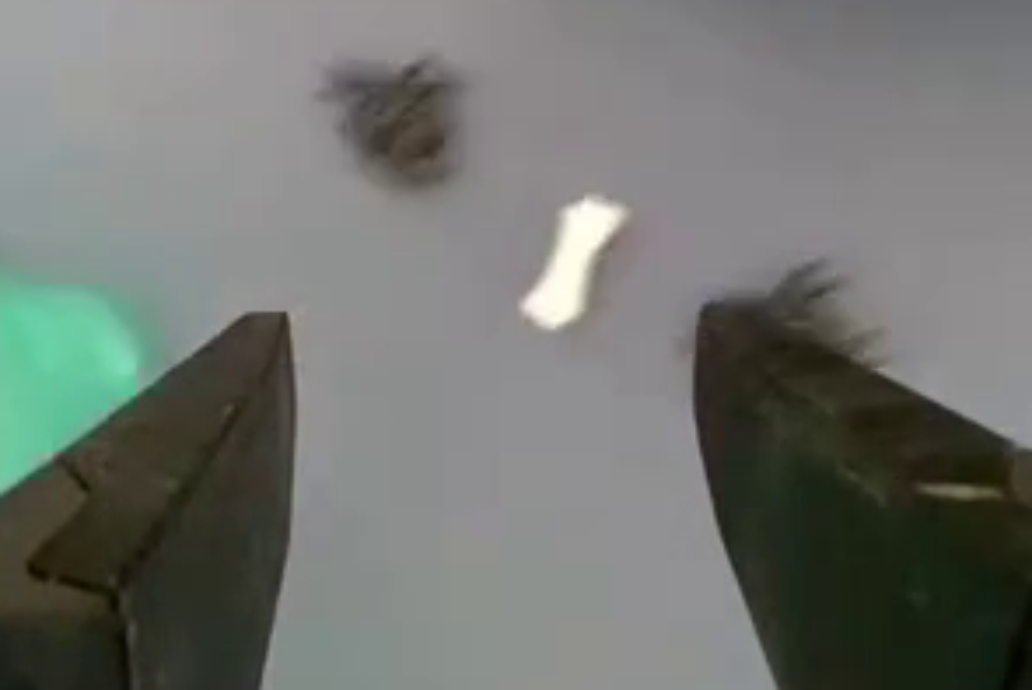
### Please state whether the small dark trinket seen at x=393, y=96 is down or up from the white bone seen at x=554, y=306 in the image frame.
up

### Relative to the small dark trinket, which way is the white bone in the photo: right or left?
right

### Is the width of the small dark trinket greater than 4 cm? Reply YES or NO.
NO.

